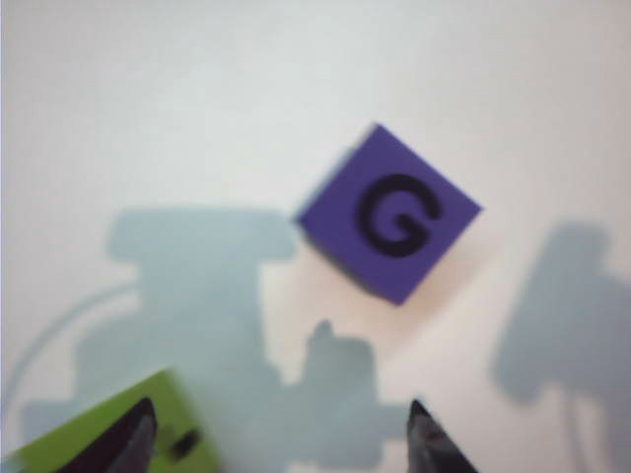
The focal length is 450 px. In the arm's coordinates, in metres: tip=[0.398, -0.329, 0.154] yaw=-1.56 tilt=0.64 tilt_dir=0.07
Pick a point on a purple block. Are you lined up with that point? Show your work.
Purple block: at (388, 216)
Where the gripper would land if it went straight down: (312, 353)
Gap right in the image ~ 0.028 m
Gap up in the image ~ 0.054 m
Image right, in the arm's axes = (cos(yaw), sin(yaw)) = (cos(-1.56), sin(-1.56)) = (0.011, -1.000)
Image up, in the arm's axes = (-sin(yaw), cos(yaw)) = (1.000, 0.011)
Move = gap right * image right + gap up * image up = 0.028 * (0.011, -1.000) + 0.054 * (1.000, 0.011) = (0.054, -0.027) m
Goal = tip + move = (0.398, -0.329) + (0.054, -0.027) = (0.452, -0.356) m
Distance to move = sqrt(0.054**2 + (-0.027)**2) = 0.060 m
Lined up (within 0.02 m)? 0.060 >= 0.02, so no
